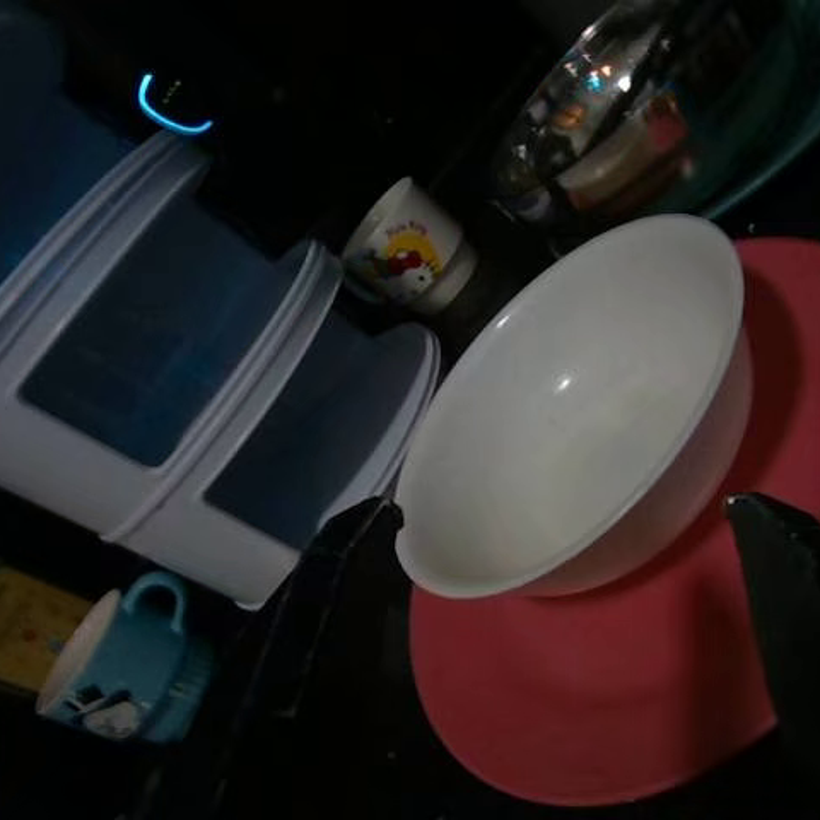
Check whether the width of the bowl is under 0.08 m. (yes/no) no
